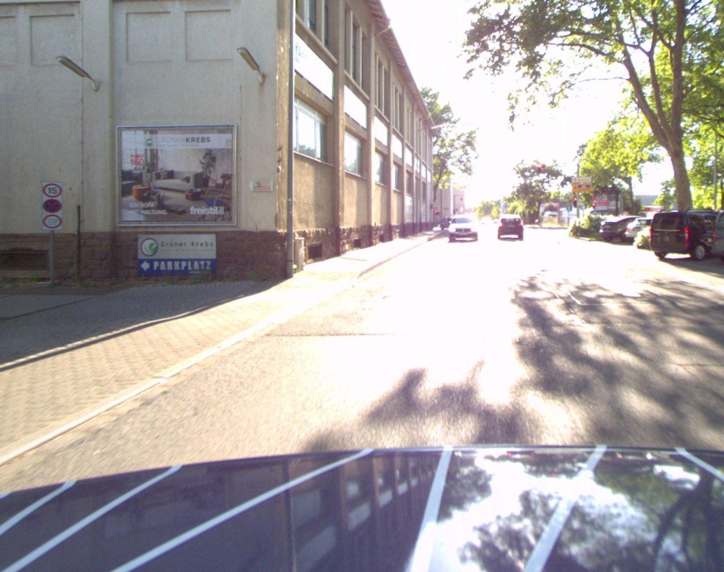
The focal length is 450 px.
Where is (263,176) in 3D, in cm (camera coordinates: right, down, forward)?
(-224, -266, 1120)

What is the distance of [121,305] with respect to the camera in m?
10.6

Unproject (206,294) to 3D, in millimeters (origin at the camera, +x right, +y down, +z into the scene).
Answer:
(-3287, 103, 10983)

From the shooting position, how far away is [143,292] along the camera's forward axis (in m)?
12.0

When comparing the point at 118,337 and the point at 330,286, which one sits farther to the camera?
the point at 330,286

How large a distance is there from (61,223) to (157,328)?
6.65 meters

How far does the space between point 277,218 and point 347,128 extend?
24.2 ft

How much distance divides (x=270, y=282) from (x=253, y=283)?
374 mm

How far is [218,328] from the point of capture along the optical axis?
26.1ft

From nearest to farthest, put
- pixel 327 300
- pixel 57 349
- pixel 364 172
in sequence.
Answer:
pixel 57 349 < pixel 327 300 < pixel 364 172

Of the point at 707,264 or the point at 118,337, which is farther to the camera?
the point at 707,264

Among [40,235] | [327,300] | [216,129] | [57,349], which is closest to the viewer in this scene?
[57,349]

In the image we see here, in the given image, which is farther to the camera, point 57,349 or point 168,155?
point 168,155

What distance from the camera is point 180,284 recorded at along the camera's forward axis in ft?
40.3

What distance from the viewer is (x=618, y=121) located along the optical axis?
76.0 feet

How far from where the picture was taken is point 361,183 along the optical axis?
19441 mm

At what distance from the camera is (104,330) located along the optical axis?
834 cm

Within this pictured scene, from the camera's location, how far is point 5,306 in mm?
11138

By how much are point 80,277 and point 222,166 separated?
4478 mm

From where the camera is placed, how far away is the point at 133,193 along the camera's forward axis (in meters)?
12.2

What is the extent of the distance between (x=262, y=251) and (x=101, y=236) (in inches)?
163

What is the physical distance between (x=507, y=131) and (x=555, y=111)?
5110mm

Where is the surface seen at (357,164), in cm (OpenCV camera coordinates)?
(-10, -534, 1966)
